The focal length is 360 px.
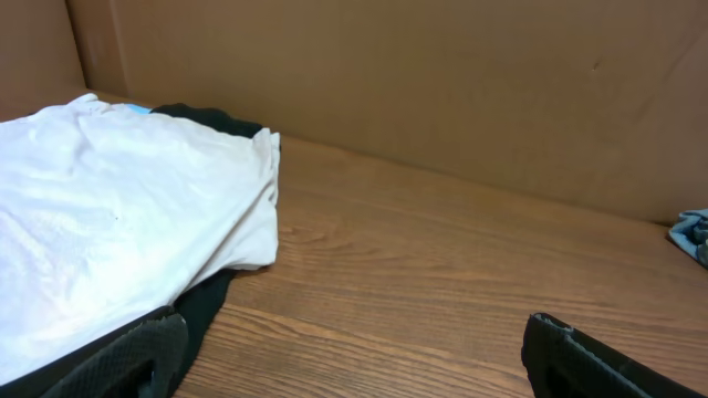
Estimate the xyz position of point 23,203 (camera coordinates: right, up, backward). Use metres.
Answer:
(-0.261, -0.003, -0.279)

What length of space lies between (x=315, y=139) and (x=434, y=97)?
0.684 feet

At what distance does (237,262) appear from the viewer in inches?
12.24

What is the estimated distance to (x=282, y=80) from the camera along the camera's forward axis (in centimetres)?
56.6

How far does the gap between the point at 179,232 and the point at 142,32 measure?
0.42 meters

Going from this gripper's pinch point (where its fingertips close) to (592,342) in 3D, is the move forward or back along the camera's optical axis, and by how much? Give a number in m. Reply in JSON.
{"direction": "back", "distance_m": 0.020}

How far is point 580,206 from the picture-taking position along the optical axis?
0.62 m

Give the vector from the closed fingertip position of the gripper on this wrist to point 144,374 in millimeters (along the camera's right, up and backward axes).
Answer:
(-46, -5, 16)

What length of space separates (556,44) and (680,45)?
0.15m

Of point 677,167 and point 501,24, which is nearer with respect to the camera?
point 501,24

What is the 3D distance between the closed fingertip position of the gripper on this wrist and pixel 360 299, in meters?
0.25

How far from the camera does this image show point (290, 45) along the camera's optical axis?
53.4cm

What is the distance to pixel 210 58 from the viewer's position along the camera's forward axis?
562 mm

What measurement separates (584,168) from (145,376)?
66.6cm

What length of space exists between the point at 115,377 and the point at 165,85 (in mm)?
640

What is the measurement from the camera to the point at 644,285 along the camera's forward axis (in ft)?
1.48

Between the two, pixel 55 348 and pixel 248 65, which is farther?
pixel 248 65

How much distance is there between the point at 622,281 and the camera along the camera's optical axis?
1.474 ft

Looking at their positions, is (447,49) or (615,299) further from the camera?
(447,49)

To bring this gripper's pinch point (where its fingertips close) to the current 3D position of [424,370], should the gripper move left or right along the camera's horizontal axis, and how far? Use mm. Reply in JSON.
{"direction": "right", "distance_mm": 55}

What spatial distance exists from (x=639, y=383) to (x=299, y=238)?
35.1 cm

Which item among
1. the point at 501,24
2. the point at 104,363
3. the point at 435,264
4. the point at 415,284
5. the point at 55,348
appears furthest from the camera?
the point at 501,24

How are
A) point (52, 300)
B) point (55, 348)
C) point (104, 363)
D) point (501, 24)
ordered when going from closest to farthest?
point (104, 363) < point (55, 348) < point (52, 300) < point (501, 24)

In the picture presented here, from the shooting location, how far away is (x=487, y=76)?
0.52 metres

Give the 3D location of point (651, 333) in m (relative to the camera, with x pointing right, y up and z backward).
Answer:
(0.313, -0.141, -0.376)

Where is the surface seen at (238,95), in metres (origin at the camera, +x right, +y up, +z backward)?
(-0.193, 0.172, -0.592)

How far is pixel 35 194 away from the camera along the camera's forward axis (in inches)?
11.63
